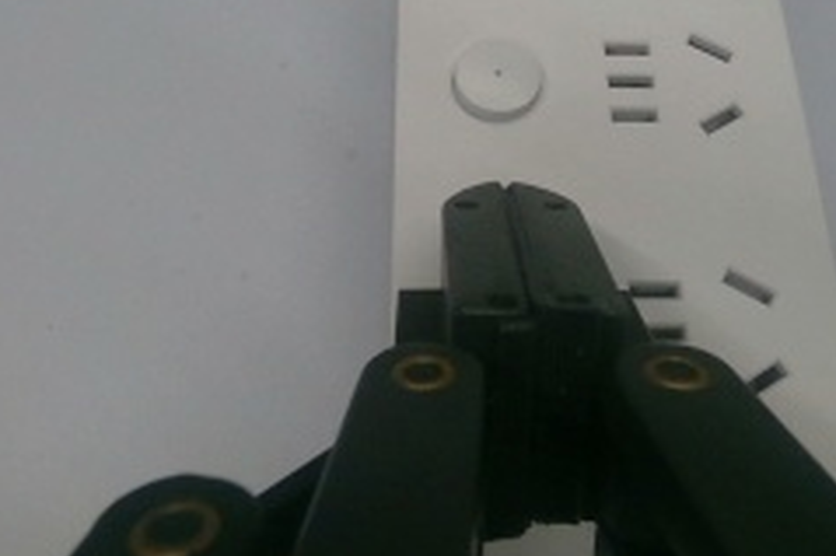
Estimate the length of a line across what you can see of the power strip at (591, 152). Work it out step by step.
Physical span ≈ 6.7 cm
Opposite edges: (396, 192), (797, 112)
Apparent span = √((797 - 396)² + (192 - 112)²) = 409 px
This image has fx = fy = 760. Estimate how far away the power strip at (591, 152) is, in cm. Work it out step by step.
Distance from the camera = focal length × physical span / apparent span = 760 × 6.7 / 409 = 12.4 cm
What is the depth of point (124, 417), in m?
0.133
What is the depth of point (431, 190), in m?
0.115
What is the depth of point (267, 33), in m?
0.165
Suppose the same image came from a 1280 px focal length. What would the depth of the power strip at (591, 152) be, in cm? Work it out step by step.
Distance from the camera = focal length × physical span / apparent span = 1280 × 6.7 / 409 = 21.0 cm
